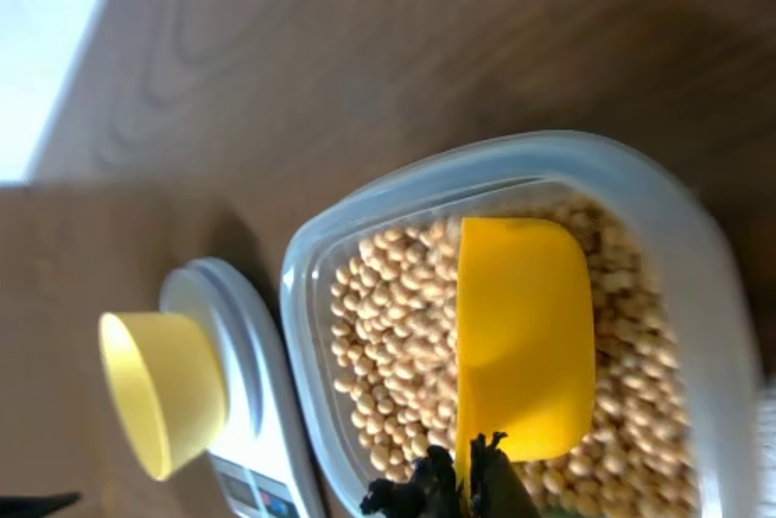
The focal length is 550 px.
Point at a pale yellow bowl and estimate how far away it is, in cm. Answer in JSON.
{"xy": [157, 353], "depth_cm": 34.4}
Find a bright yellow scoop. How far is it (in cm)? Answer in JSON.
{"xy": [525, 326], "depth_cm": 12.2}
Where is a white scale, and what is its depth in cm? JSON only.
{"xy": [258, 454], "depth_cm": 39.6}
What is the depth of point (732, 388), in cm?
10.1
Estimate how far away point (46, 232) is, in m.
0.910
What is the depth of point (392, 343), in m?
0.196
